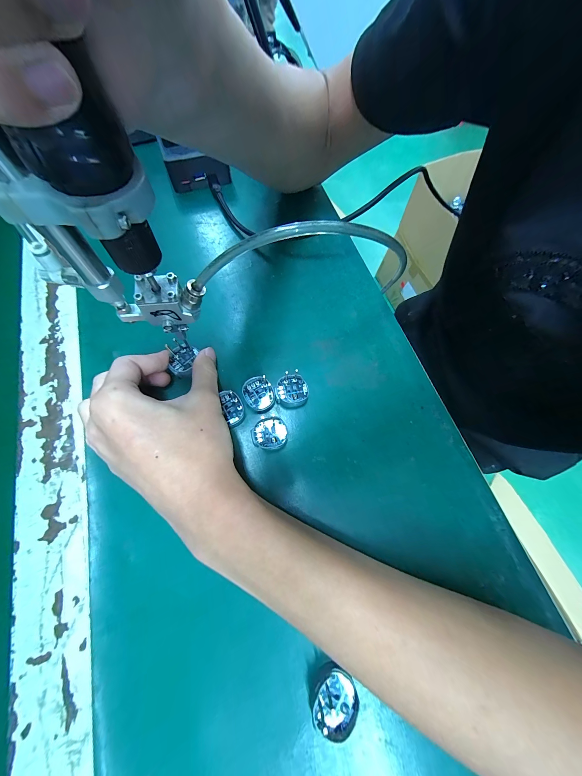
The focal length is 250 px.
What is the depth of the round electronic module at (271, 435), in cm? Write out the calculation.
Opposite edges: (251, 433), (287, 433)
Physical size ≈ 2.8 cm
Apparent size = 287 − 251 = 36 px
Depth = focal length × physical size / apparent size = 250 × 2.8 / 36 = 19.4 cm
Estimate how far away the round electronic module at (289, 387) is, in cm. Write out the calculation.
Opposite edges: (296, 370), (296, 407)
Physical size ≈ 3.2 cm
Apparent size = 407 − 370 = 37 px
Depth = focal length × physical size / apparent size = 250 × 3.2 / 37 = 21.6 cm
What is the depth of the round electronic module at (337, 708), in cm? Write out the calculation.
Opposite edges: (334, 665), (334, 743)
Physical size ≈ 4.6 cm
Apparent size = 743 − 665 = 78 px
Depth = focal length × physical size / apparent size = 250 × 4.6 / 78 = 14.7 cm
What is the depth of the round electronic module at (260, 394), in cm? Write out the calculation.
Opposite edges: (251, 377), (266, 411)
Physical size ≈ 3.1 cm
Apparent size = √((266 − 251)² + (411 − 377)²) = 37 px
Depth = focal length × physical size / apparent size = 250 × 3.1 / 37 = 20.9 cm
